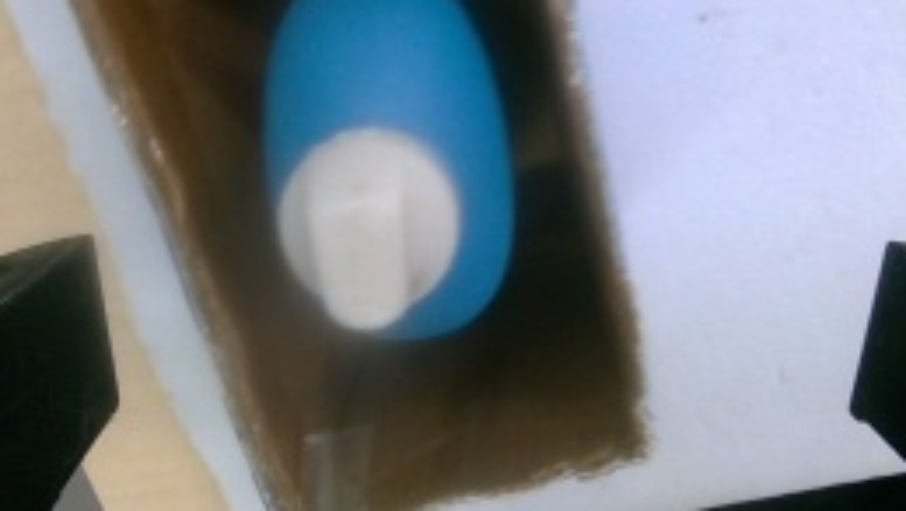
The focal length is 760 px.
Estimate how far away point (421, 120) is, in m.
0.146
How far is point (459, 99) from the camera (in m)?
0.154
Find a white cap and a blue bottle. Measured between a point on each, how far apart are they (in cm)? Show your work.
White cap: at (365, 211), depth ≈ 12.8 cm
Blue bottle: at (386, 138), depth ≈ 13.5 cm
Gap in the image plane ≈ 1.4 cm
Depth gap = 13.5 - 12.8 = 0.7 cm
Straight-line distance = sqrt(gap in the image plane^2 + depth gap^2) = sqrt(1.4^2 + 0.7^2) = 1.6 cm
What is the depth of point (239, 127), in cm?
22.3
